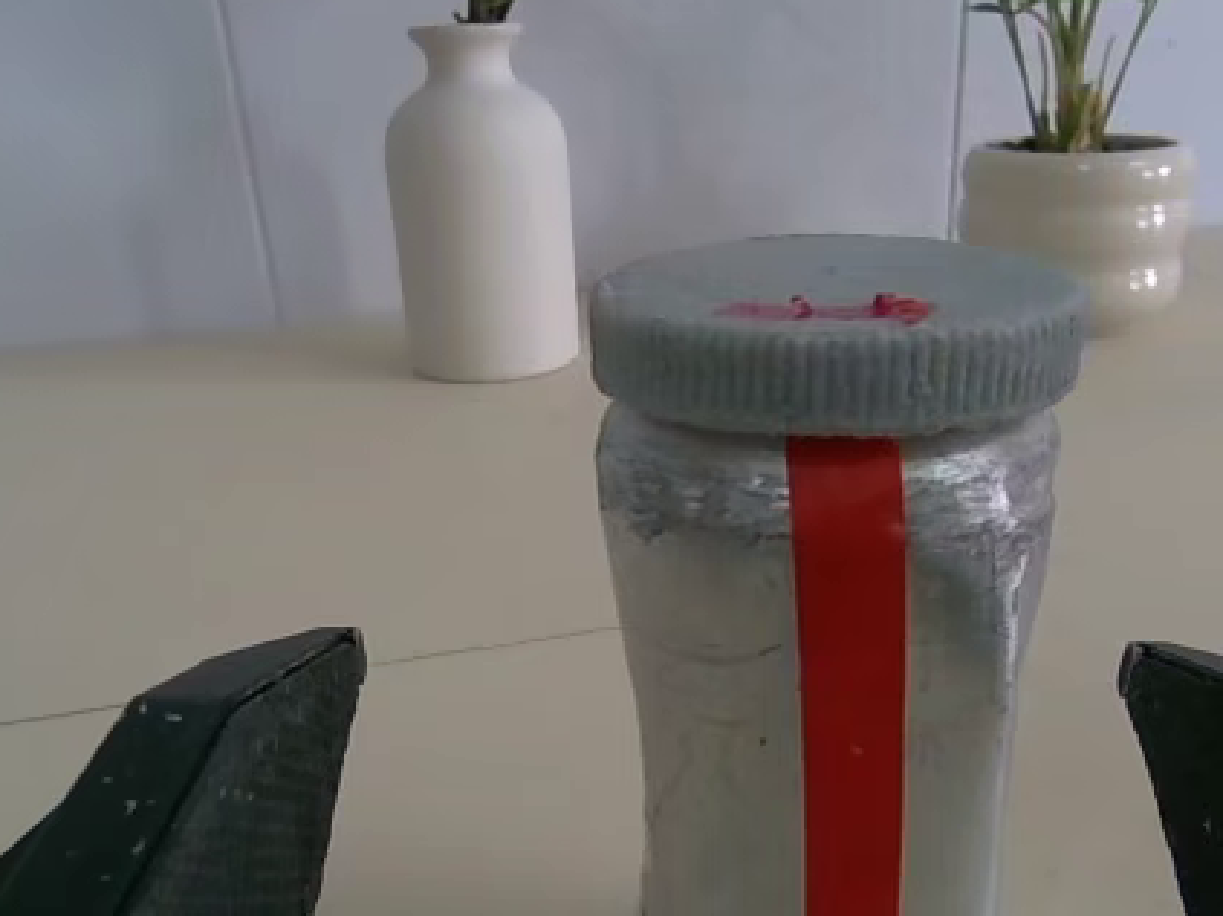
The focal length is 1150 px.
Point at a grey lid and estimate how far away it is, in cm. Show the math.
Pixel: (689, 339)
Opposite edges: (591, 336), (1082, 336)
Size in the image = 1082 - 591 = 491 px
Physical size ≈ 4.4 cm
Distance from the camera = focal length * physical size / size in the image = 1150 * 4.4 / 491 = 10.3 cm
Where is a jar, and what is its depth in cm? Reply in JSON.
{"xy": [831, 440], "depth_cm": 9.8}
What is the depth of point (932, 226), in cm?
68.1
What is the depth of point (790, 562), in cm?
9.8
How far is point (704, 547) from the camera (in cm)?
10.1
